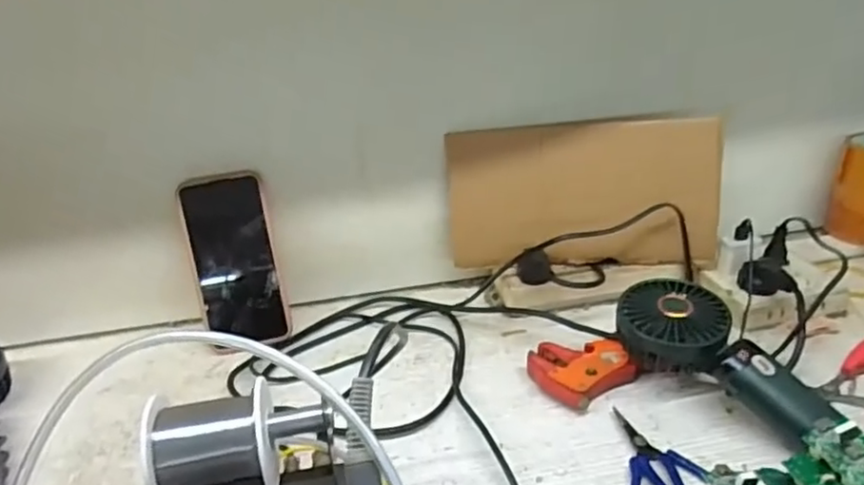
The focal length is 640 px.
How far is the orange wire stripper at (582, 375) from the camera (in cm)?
55.8
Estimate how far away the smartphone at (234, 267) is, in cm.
62.5
